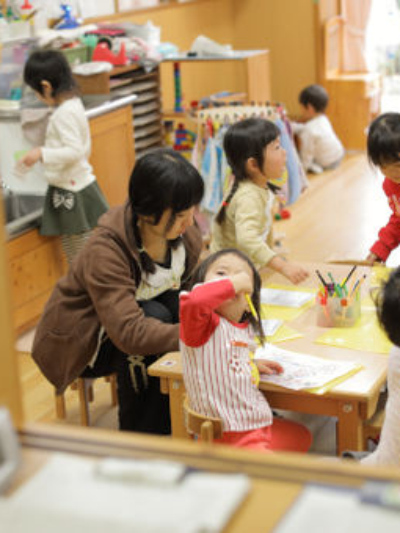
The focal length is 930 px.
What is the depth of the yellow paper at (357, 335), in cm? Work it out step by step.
Edges: (318, 338), (390, 348)
Actual span ≈ 21.7 cm
Span in the image = sqrt((390 - 318)^2 + (348 - 338)^2) = 73 px
Distance from the camera = focal length * actual span / span in the image = 930 * 21.7 / 73 = 276.5 cm
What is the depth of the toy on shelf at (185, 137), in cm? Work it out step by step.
Edges: (181, 123), (181, 152)
Actual span ≈ 18.8 cm
Span in the image = 152 - 123 = 29 px
Distance from the camera = focal length * actual span / span in the image = 930 * 18.8 / 29 = 602.9 cm
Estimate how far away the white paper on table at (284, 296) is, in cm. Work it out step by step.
Edges: (261, 293), (313, 298)
Actual span ≈ 18.0 cm
Span in the image = sqrt((313 - 261)^2 + (298 - 293)^2) = 52 px
Distance from the camera = focal length * actual span / span in the image = 930 * 18.0 / 52 = 321.9 cm
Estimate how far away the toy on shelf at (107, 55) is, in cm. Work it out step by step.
Edges: (92, 54), (127, 58)
Actual span ≈ 21.4 cm
Span in the image = sqrt((127 - 92)^2 + (58 - 54)^2) = 35 px
Distance from the camera = focal length * actual span / span in the image = 930 * 21.4 / 35 = 568.6 cm
